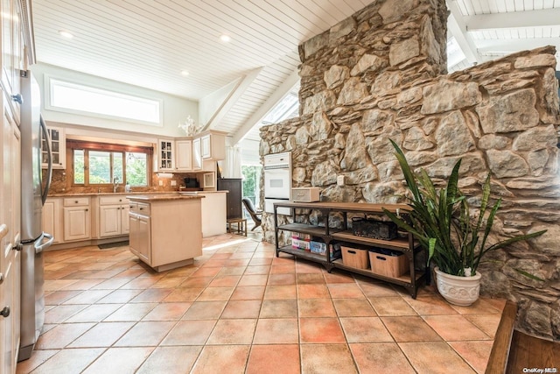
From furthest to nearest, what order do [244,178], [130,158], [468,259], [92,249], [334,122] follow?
1. [244,178]
2. [130,158]
3. [92,249]
4. [334,122]
5. [468,259]

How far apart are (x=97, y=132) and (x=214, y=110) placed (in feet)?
7.63

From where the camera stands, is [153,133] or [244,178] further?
[244,178]

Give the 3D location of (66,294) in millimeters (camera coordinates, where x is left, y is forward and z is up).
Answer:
(2004, 2254, -1008)

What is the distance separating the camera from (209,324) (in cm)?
174

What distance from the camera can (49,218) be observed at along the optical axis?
3781mm

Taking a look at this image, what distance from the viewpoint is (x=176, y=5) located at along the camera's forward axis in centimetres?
290

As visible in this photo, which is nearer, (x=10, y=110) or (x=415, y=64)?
(x=10, y=110)

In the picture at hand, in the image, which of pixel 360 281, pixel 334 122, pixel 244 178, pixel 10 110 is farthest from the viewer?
pixel 244 178

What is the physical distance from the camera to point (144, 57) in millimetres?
4035

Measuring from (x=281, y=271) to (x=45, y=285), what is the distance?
2.42 meters

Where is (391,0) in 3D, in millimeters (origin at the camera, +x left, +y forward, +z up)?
(-1291, 2785, 2157)

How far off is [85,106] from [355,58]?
5.03m

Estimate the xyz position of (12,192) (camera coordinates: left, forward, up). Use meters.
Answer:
(1.26, 1.13, -0.02)

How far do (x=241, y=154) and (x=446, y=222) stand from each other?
17.6ft

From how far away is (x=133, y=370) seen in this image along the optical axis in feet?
4.33

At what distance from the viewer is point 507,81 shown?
1.96m

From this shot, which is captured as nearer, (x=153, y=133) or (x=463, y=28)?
(x=463, y=28)

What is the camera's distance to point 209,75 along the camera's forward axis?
4793mm

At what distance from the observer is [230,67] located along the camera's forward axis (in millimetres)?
4516

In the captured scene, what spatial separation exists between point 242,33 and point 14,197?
3324 mm

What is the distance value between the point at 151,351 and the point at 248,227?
482 cm

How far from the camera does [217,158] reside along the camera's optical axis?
5.12 meters
